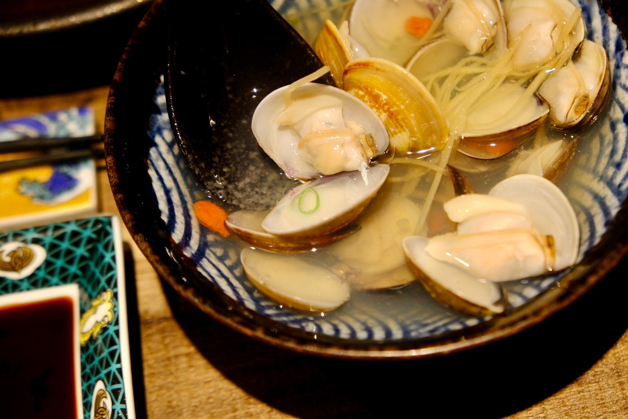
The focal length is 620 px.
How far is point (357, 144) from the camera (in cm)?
17.8
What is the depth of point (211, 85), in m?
0.19
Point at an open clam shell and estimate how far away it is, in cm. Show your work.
Position in the image: (291, 138)
Opposite edges: (253, 134), (378, 118)
Size in the image = √((378 − 253)² + (134 − 118)²) = 126 px
Real size ≈ 3.8 cm
Distance = focal length × real size / size in the image = 620 × 3.8 / 126 = 18.7 cm
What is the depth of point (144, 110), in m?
0.18
